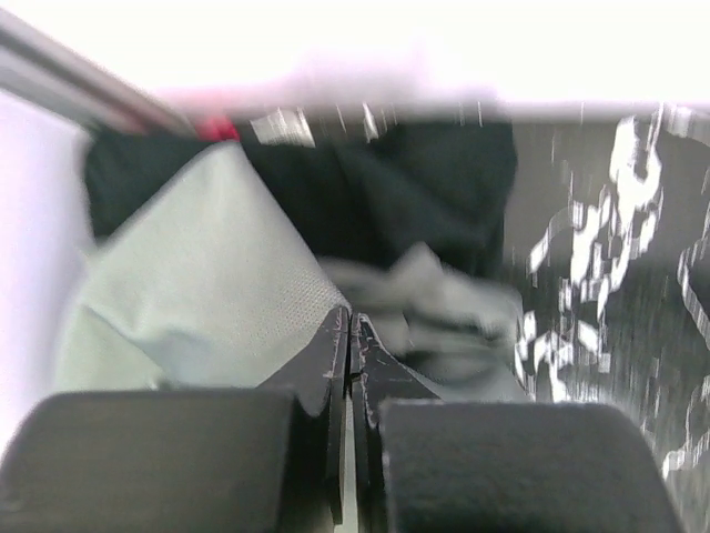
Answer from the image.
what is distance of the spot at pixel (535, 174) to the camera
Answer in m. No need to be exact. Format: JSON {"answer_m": 0.26}
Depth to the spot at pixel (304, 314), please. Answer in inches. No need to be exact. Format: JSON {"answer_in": 7}
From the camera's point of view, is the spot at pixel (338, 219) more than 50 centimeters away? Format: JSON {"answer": false}
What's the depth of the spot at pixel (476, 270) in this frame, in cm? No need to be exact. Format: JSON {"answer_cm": 22}
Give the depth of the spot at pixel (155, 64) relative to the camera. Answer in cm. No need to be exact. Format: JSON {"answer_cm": 25}
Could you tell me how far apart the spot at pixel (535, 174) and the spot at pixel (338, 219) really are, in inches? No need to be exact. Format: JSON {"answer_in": 5}
